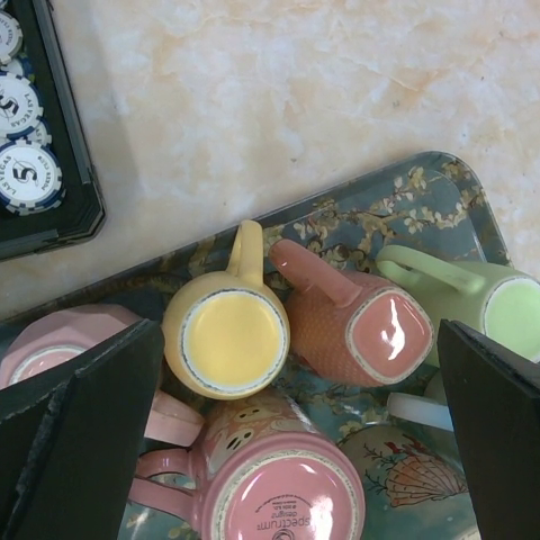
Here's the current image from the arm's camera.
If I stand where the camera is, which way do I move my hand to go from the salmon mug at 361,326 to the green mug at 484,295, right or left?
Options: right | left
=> right
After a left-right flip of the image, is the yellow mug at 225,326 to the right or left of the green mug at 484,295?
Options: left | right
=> right
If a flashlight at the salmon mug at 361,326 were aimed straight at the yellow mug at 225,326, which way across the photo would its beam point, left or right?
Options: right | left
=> left
